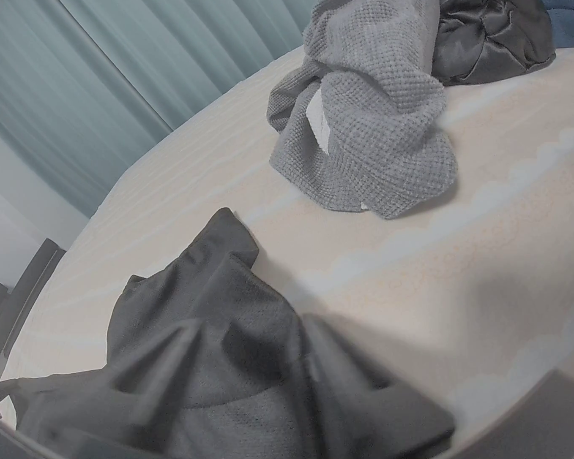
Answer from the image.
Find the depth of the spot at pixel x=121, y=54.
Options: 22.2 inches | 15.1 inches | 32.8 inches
32.8 inches

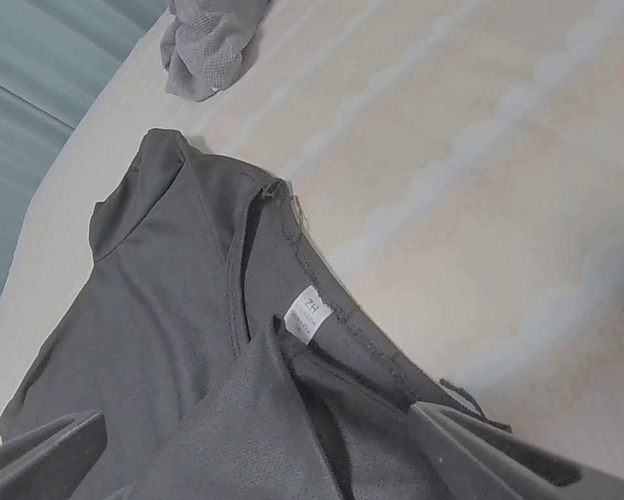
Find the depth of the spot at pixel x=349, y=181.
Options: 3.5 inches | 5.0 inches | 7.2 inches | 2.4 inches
7.2 inches

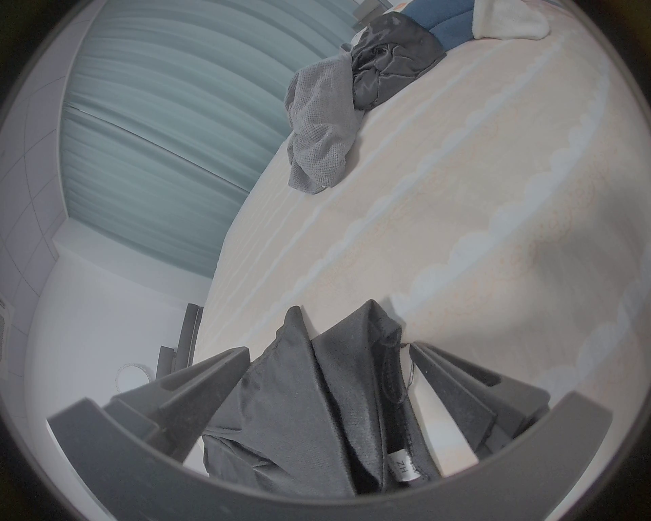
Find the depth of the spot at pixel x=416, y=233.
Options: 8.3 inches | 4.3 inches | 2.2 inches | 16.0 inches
4.3 inches

